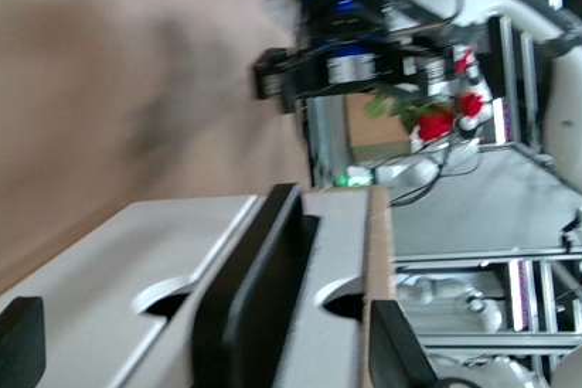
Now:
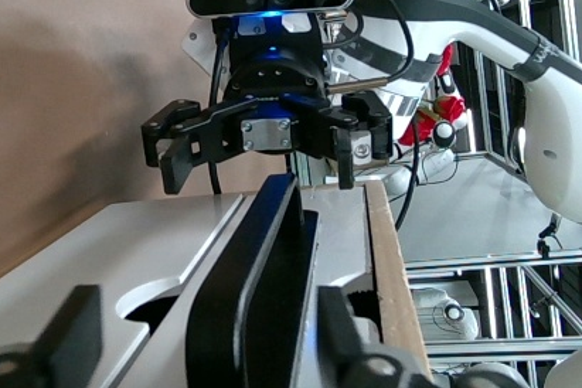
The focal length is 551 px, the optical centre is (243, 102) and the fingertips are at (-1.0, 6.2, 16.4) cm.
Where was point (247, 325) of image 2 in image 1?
[241, 326]
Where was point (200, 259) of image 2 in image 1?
[212, 258]
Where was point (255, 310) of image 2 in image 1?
[253, 311]
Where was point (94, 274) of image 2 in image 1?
[112, 273]
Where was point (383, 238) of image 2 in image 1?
[377, 245]
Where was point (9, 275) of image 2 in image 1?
[28, 278]
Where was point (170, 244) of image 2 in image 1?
[187, 242]
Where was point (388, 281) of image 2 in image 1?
[376, 286]
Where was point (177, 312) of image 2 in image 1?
[186, 309]
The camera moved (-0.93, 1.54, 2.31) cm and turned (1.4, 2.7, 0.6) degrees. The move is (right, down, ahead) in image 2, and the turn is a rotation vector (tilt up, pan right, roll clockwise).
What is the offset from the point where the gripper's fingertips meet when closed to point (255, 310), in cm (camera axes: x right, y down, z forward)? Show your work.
Match in image 1: (253, 311)
Lens distortion: small
Without the rotation = (253, 311) rotated by (-1.4, -2.7, -0.6) degrees = (229, 327)
Disparity in x = 229 - 255 = -26 px
Pixels from centre = 229 - 243 = -14 px
Depth = (focal length × move right - pixels from centre × move ahead) / disparity = (551 × (-0.93) - (-14) × 2.31) / (-26) = (-512.43 - (-32.34)) / (-26) = -480.09 / (-26) = 18.5 cm
Right of the camera = (x - centre x) × depth / focal length = (255 - 243) × 18.5 / 551 = 0.4 cm
Down from the camera = (y - centre y) × depth / focal length = (310 - 102) × 18.5 / 551 = 7.0 cm
From the fingertips = (right, down, depth) - fingertips = (0.4, 7.0, 18.5) - (-1.0, 6.2, 16.4) = (1.4, 0.8, 2.1) cm
Would the fingertips close on that exact spot? no
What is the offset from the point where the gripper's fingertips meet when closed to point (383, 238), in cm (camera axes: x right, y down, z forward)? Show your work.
Match in image 1: (377, 245)
Lens distortion: small
Without the rotation = (377, 245) rotated by (-1.4, -2.7, -0.6) degrees = (352, 257)
Disparity in x = 352 - 383 = -31 px
Pixels from centre = 352 - 243 = 109 px
Depth = (focal length × move right - pixels from centre × move ahead) / disparity = (551 × (-0.93) - 109 × 2.31) / (-31) = (-512.43 - 251.79) / (-31) = -764.22 / (-31) = 24.7 cm
Right of the camera = (x - centre x) × depth / focal length = (383 - 243) × 24.7 / 551 = 6.3 cm
Down from the camera = (y - centre y) × depth / focal length = (238 - 102) × 24.7 / 551 = 6.1 cm
From the fingertips = (right, down, depth) - fingertips = (6.3, 6.1, 24.7) - (-1.0, 6.2, 16.4) = (7.3, -0.1, 8.3) cm
Would the fingertips close on that exact spot? no
